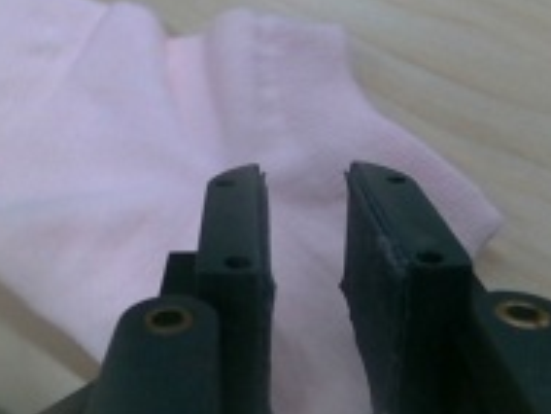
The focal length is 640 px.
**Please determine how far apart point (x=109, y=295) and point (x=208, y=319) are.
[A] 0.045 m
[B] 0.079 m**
[A] 0.045 m

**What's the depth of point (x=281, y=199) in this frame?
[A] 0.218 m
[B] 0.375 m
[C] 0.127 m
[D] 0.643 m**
[C] 0.127 m

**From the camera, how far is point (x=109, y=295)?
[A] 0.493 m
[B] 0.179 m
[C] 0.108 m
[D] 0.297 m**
[C] 0.108 m

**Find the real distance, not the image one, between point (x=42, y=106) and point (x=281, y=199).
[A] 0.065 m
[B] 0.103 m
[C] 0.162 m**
[A] 0.065 m

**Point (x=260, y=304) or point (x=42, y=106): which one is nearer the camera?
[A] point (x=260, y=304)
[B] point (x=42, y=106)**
[A] point (x=260, y=304)

